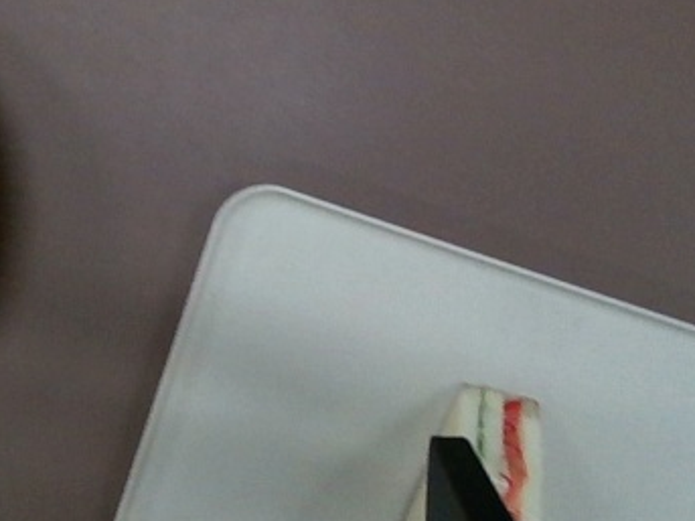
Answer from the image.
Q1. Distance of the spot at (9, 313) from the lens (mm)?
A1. 465 mm

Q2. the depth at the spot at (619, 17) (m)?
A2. 0.480 m

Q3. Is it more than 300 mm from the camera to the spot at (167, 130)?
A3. Yes

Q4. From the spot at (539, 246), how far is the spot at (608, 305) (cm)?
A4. 5.5 cm

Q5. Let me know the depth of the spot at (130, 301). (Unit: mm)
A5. 472 mm

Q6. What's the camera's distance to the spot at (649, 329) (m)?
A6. 0.501 m

